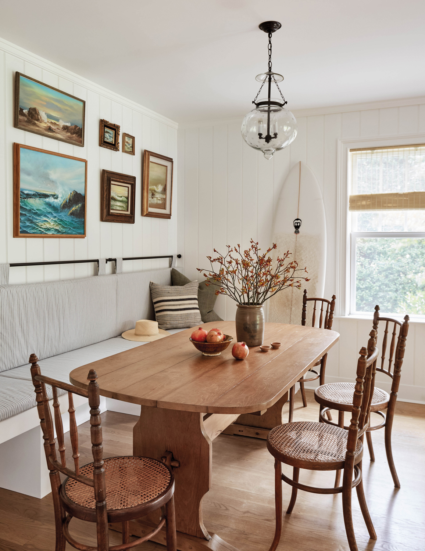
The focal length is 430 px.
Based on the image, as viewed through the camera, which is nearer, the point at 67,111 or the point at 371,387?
the point at 371,387

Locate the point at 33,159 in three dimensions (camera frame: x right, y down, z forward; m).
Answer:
(-1.17, -0.76, 2.84)

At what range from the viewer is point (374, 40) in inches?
102

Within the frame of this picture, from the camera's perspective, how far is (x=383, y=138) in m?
3.73

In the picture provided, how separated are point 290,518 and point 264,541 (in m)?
0.23

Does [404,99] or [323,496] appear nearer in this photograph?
[323,496]

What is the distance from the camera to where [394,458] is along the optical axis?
2654 mm

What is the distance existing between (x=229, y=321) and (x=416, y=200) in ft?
6.55

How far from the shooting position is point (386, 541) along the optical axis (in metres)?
1.90

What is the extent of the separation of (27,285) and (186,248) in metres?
2.08

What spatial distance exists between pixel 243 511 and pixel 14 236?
209 centimetres

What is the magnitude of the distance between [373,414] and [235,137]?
110 inches

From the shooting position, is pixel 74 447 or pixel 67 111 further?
pixel 67 111

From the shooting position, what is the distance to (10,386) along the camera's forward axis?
7.38 ft

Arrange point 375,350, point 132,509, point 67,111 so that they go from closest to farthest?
1. point 132,509
2. point 375,350
3. point 67,111

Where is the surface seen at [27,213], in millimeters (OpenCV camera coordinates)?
(-1197, -403, 2809)

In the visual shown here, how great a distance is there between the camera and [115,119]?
3627 millimetres

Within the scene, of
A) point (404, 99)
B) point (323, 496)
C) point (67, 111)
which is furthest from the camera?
point (404, 99)

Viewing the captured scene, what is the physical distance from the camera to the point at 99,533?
1.23 meters

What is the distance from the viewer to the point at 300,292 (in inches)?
157

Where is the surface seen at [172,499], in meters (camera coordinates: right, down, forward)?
(-0.14, 0.77, 1.49)

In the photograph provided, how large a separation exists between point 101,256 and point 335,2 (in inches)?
93.0

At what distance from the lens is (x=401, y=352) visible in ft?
7.52
